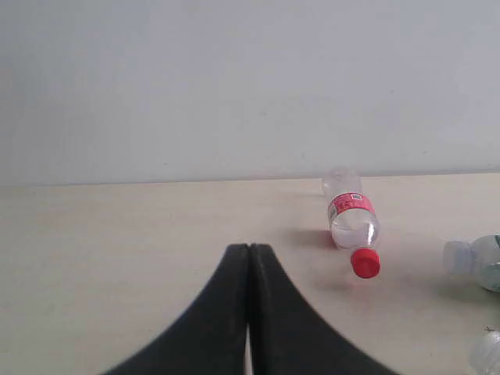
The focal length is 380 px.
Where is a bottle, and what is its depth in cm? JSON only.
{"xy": [355, 226], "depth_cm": 46.8}
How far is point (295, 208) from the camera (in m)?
0.613
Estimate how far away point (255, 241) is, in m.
0.524
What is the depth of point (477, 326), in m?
0.392
